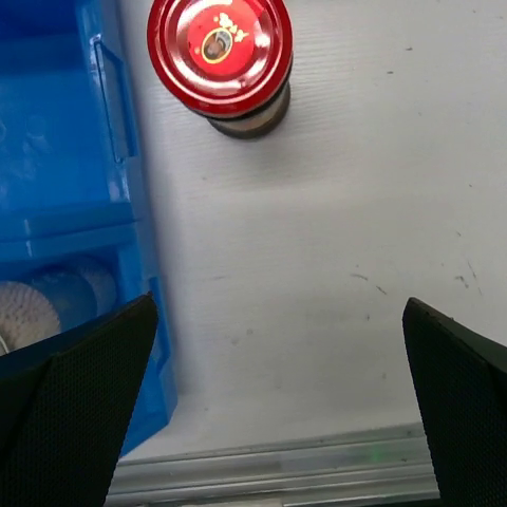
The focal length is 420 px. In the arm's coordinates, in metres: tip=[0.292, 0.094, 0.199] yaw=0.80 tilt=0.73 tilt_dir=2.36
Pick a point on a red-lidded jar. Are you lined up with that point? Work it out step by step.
Red-lidded jar: at (222, 53)
Going straight down, the gripper lands at: (286, 242)
Error right in the image ≈ -0.027 m
Error up in the image ≈ 0.103 m
Image right, in the arm's axes = (cos(yaw), sin(yaw)) = (cos(0.80), sin(0.80)) = (0.697, 0.717)
Image up, in the arm's axes = (-sin(yaw), cos(yaw)) = (-0.717, 0.697)
Move = error right * image right + error up * image up = -0.027 * (0.697, 0.717) + 0.103 * (-0.717, 0.697) = (-0.093, 0.052) m
Goal = tip + move = (0.292, 0.094) + (-0.093, 0.052) = (0.199, 0.146) m
Length of the move = sqrt((-0.093)^2 + 0.052^2) = 0.107 m
Lined up (within 0.02 m)? 0.107 >= 0.02, so no
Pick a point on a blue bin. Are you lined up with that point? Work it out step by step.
Blue bin: at (53, 190)
Going straight down, the gripper lands at: (286, 242)
Error right in the image ≈ -0.184 m
Error up in the image ≈ 0.042 m
Image right, in the arm's axes = (cos(yaw), sin(yaw)) = (cos(0.80), sin(0.80)) = (0.697, 0.717)
Image up, in the arm's axes = (-sin(yaw), cos(yaw)) = (-0.717, 0.697)
Move = error right * image right + error up * image up = -0.184 * (0.697, 0.717) + 0.042 * (-0.717, 0.697) = (-0.158, -0.103) m
Goal = tip + move = (0.292, 0.094) + (-0.158, -0.103) = (0.134, -0.009) m
Length of the move = sqrt((-0.158)^2 + (-0.103)^2) = 0.189 m
Lined up (within 0.02 m)? 0.189 >= 0.02, so no
